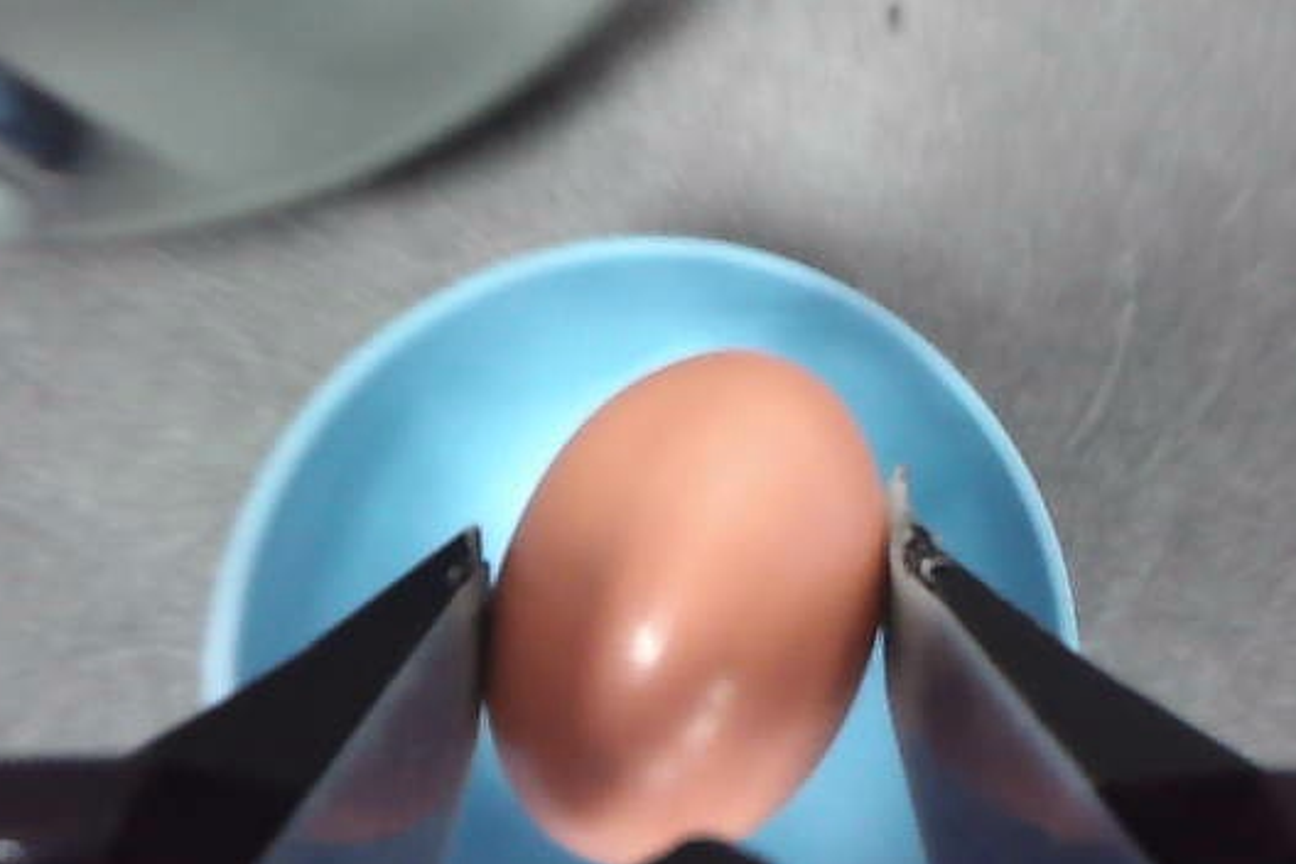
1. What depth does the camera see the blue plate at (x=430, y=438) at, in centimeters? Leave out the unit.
18.1
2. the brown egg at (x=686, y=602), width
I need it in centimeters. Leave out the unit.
4.1
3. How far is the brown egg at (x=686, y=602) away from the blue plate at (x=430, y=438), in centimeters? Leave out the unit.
8.3
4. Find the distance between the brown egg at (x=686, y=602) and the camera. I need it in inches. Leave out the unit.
4.4
